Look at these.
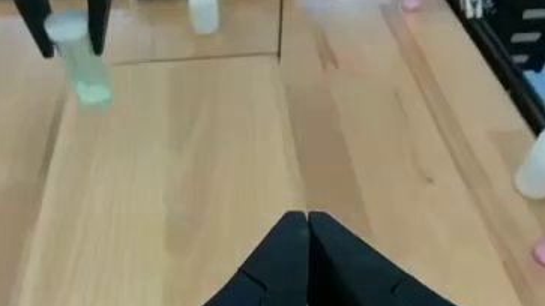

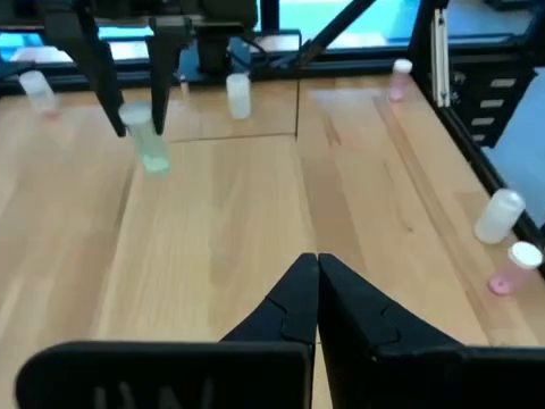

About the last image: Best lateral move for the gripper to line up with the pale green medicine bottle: left.
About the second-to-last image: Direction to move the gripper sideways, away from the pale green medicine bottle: right.
